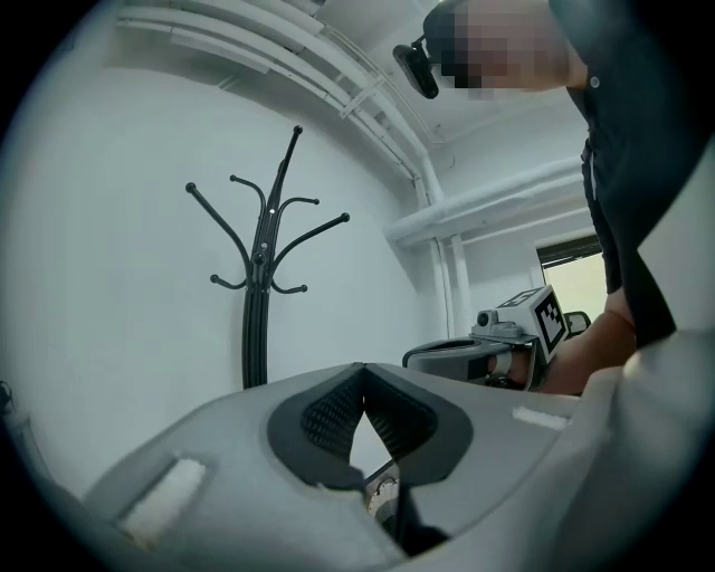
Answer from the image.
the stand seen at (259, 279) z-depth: 29 cm
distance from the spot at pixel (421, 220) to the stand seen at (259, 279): 121 cm
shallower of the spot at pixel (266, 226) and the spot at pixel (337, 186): the spot at pixel (266, 226)
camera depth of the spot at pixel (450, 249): 145 cm
